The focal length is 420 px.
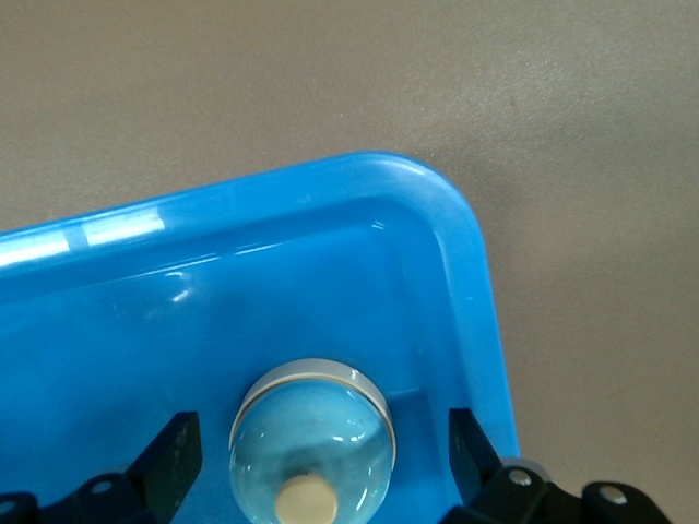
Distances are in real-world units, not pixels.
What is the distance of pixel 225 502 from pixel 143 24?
19.0cm

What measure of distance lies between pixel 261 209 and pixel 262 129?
0.147 ft

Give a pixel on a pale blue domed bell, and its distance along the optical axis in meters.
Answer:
(314, 441), 0.139 meters

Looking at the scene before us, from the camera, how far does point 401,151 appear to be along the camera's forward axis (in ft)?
0.516

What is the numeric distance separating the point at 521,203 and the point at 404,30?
7.7 cm

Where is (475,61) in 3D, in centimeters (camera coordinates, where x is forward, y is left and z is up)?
(15.3, -4.5, 7.3)

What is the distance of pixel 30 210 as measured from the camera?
0.523 feet

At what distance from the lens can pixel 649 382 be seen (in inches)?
6.78

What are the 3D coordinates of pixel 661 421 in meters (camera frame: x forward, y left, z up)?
(0.175, -0.129, -0.066)

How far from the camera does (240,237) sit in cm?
14.7

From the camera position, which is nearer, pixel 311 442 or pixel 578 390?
pixel 311 442

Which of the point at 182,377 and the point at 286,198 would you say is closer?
the point at 286,198

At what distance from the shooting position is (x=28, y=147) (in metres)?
0.156

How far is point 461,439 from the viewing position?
0.131 m

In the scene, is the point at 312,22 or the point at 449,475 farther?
the point at 449,475

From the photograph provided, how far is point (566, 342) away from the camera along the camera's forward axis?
16.9 cm

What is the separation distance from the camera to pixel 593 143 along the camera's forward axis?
15.7cm

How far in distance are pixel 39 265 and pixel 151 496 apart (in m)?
0.076
